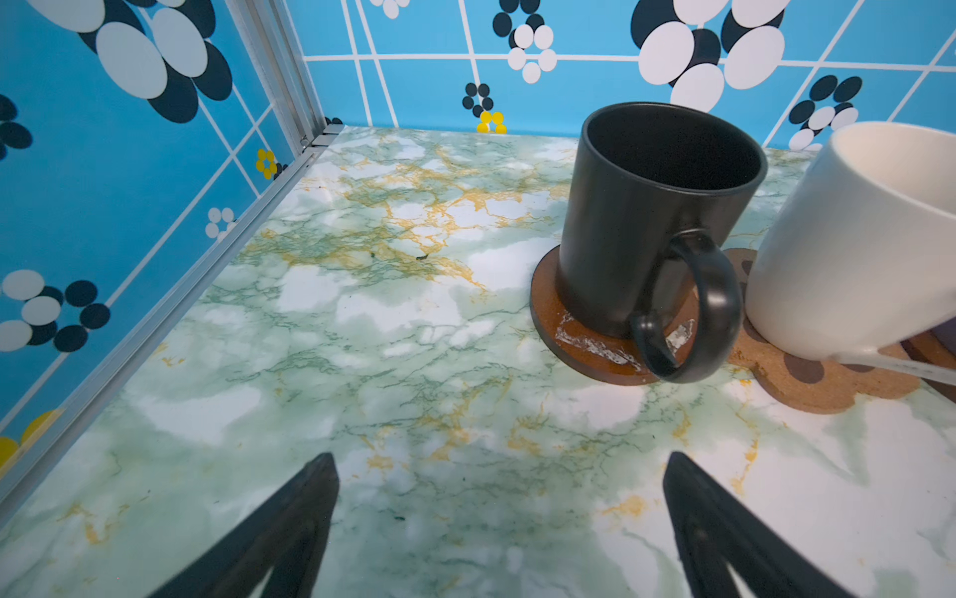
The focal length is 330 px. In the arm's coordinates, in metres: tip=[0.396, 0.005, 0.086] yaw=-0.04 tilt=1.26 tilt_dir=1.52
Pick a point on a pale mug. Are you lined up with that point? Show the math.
Pale mug: at (851, 283)
Going straight down, the gripper lands at: (491, 532)
Offset right in the image ≈ 0.162 m
Offset up in the image ≈ 0.074 m
Image right, in the arm's axes = (cos(yaw), sin(yaw)) = (cos(-0.04), sin(-0.04)) = (0.999, -0.040)
Image up, in the arm's axes = (-sin(yaw), cos(yaw)) = (0.040, 0.999)
Move = offset right × image right + offset up × image up = 0.162 × (0.999, -0.040) + 0.074 × (0.040, 0.999) = (0.165, 0.067) m
Goal = tip + move = (0.396, 0.005) + (0.165, 0.067) = (0.561, 0.072) m
Distance to move = √(0.165² + 0.067²) = 0.178 m
Lined up (within 0.02 m)? 0.178 ≥ 0.02, so no
